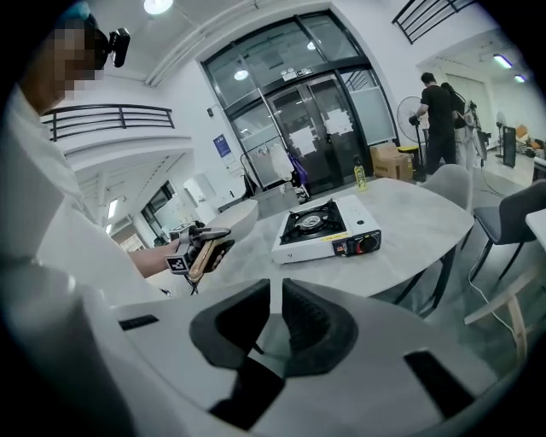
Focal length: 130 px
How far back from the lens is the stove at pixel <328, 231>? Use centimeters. 36.7 centimeters.
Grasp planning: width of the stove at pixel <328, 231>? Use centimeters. 30.5 centimeters.
